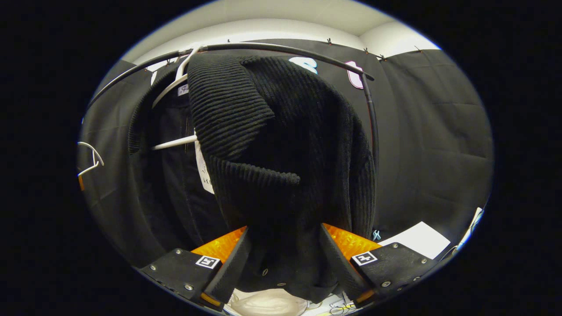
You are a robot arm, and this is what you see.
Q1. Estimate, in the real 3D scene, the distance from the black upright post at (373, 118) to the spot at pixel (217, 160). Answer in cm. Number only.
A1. 38.1

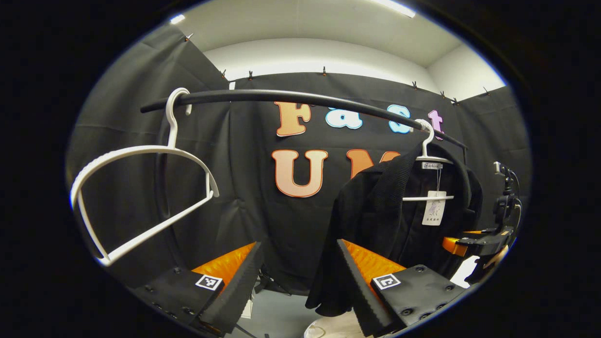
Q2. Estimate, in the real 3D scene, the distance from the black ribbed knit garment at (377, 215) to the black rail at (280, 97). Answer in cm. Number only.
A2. 30.6

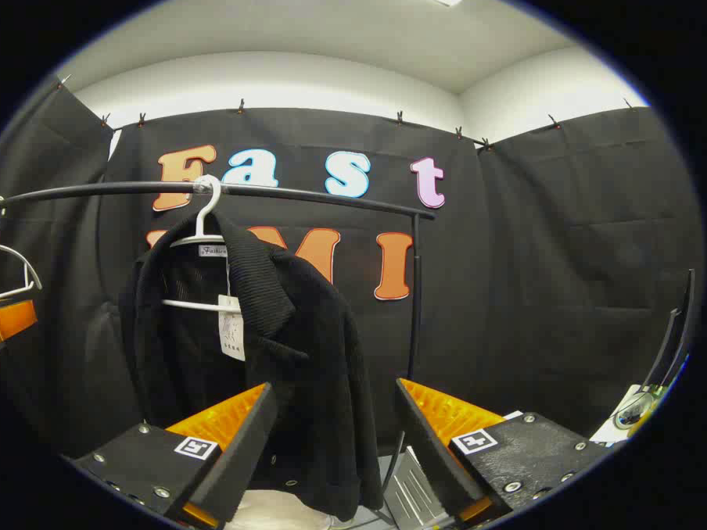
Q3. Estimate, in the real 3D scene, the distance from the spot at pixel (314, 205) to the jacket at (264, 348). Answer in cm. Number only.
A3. 87.8

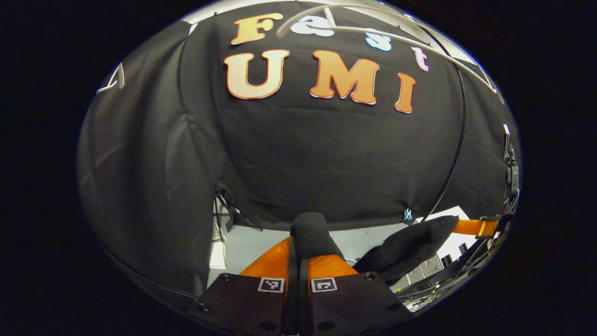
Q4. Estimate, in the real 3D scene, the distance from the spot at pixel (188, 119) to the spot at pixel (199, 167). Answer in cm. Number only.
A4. 32.8

